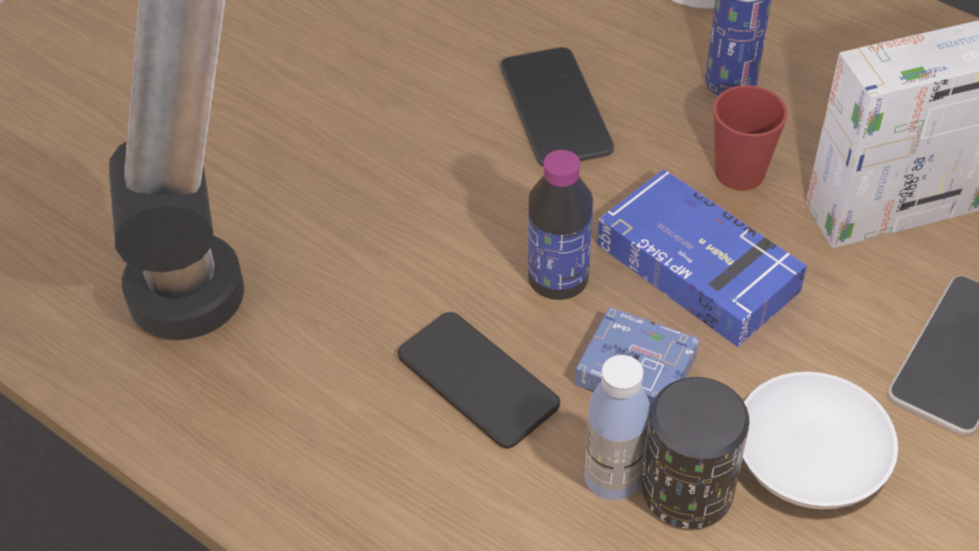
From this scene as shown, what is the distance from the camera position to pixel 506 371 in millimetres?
1219

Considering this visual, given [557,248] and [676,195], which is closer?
[557,248]

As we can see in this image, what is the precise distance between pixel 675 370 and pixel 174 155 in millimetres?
446

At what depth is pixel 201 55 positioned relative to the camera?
3.452ft

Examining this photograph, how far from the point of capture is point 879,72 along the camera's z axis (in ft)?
3.885

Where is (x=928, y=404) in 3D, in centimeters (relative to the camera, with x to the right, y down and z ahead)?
(36.7, 10.8, 119.0)

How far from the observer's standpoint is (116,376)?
123.3cm

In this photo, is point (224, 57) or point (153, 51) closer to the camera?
point (153, 51)

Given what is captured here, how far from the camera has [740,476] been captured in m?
1.157

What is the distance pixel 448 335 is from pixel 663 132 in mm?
332

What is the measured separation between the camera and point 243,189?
1373 mm

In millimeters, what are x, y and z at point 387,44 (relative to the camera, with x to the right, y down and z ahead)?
(-108, -244, 1505)

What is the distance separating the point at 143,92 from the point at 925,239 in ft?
2.349

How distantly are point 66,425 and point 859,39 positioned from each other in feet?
2.907

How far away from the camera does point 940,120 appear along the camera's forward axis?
121.8cm

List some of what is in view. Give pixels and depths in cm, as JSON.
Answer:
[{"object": "bottle", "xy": [617, 430], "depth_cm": 106.9}, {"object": "phone", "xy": [944, 363], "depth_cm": 121.7}]

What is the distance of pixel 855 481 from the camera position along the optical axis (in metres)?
1.144
